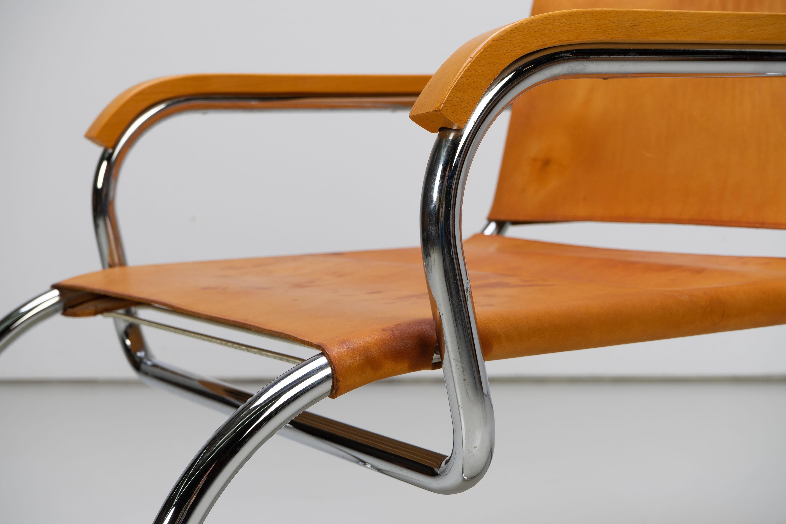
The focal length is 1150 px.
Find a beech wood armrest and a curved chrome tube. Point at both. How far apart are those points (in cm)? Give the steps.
Beech wood armrest: at (245, 90), depth ≈ 126.7 cm
Curved chrome tube: at (185, 105), depth ≈ 125.2 cm
Difference across the image ≈ 6.7 cm
Depth difference = 126.7 - 125.2 = 1.5 cm
Straight-line distance = sqrt(difference across the image^2 + depth difference^2) = sqrt(6.7^2 + 1.5^2) = 6.9 cm
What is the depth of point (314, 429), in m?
1.013
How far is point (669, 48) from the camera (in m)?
0.922
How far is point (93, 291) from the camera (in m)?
1.140
